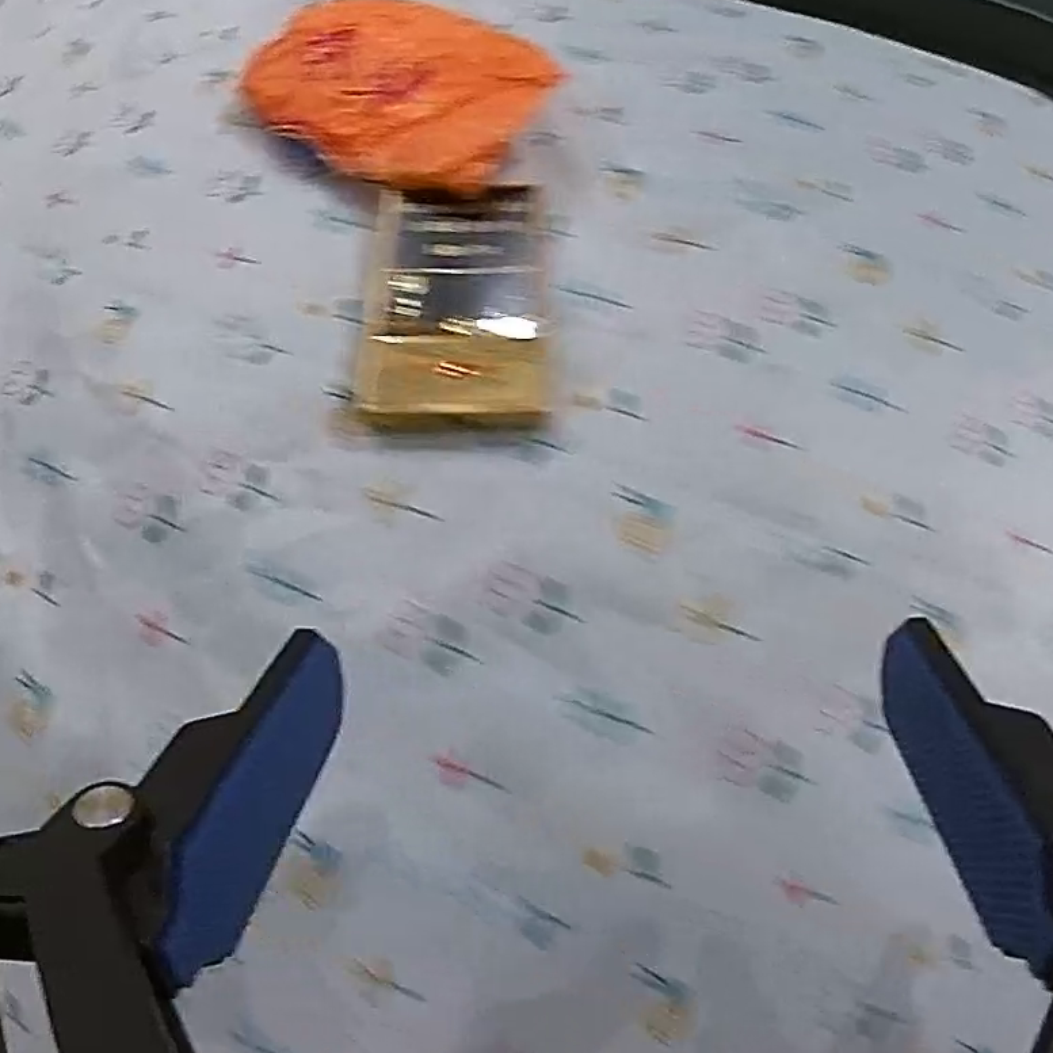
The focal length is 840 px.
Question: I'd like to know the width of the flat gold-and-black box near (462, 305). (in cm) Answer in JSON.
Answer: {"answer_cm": 6.1}

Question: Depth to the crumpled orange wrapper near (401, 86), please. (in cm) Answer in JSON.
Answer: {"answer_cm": 30.0}

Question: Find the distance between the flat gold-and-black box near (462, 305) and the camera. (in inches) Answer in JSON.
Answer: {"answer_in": 10.4}

